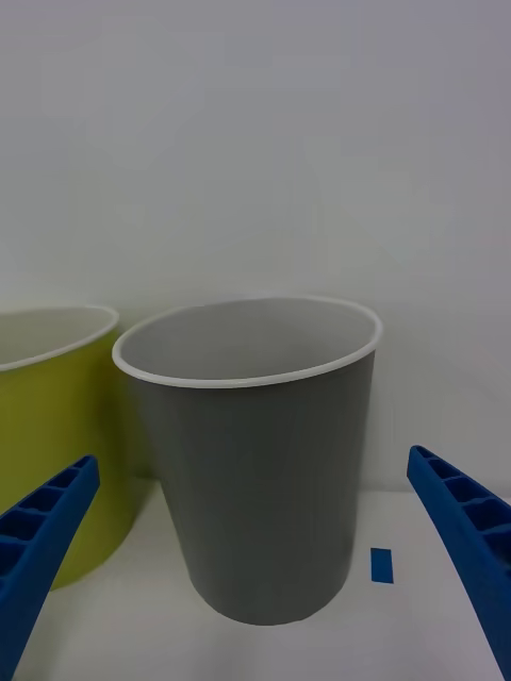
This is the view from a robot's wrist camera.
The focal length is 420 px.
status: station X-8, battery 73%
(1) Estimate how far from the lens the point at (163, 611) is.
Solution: 13.9 inches
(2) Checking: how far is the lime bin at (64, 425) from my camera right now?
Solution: 13.3 inches
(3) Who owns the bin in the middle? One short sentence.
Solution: I can't tell who owns it from the photo.
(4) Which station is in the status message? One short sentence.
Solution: The station is X-8.
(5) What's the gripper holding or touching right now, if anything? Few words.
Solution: Nothing, it's empty
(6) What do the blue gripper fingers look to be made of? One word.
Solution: Plastic
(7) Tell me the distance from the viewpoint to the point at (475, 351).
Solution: 15.9 inches
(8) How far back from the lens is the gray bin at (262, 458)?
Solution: 10.3 inches
